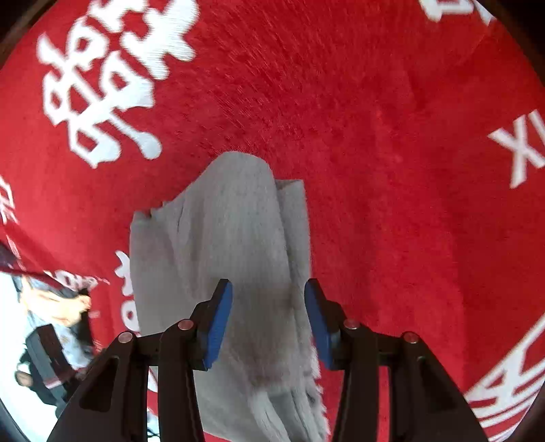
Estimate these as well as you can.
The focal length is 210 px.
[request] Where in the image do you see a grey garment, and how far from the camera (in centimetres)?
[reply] (235, 258), 13.6cm
